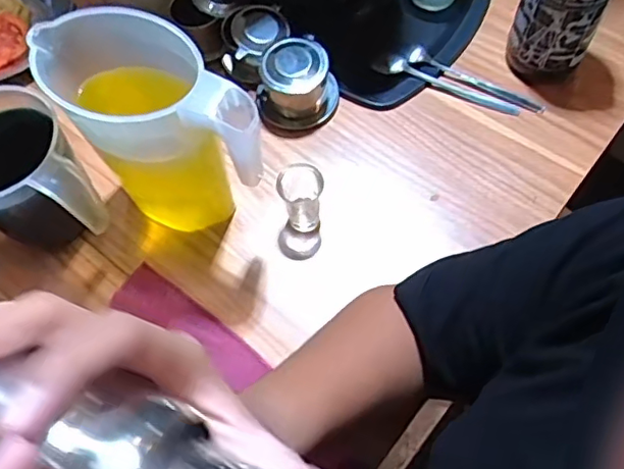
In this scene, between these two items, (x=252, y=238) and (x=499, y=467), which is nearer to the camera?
(x=499, y=467)

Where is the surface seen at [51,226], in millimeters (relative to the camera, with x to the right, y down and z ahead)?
(-259, -8, 600)

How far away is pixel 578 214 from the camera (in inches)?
13.74

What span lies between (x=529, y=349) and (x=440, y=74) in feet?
1.393

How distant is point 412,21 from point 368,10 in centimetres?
5.6

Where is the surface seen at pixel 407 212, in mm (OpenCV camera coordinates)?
(98, -23, 617)

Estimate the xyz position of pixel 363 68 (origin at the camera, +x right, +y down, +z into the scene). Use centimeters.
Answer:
(5.9, -19.0, 68.8)

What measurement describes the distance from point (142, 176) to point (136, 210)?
0.095 meters

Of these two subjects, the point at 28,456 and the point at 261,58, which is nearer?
the point at 28,456

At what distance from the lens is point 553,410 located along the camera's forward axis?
0.277 metres

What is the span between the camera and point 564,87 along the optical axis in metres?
0.652

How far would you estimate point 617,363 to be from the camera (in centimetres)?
26.4

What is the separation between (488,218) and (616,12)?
286 mm

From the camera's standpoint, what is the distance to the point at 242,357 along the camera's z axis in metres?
0.560

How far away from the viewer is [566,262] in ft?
1.052

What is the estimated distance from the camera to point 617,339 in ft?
0.878

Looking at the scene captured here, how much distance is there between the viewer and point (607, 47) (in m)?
0.658

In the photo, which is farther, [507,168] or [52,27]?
[507,168]

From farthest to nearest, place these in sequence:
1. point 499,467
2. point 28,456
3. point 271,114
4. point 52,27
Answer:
point 271,114 → point 52,27 → point 499,467 → point 28,456

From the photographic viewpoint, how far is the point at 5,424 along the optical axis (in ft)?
0.548

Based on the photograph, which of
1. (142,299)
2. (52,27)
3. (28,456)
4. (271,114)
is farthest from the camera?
(271,114)

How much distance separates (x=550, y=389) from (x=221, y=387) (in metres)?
0.156

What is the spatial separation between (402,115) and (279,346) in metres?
0.285
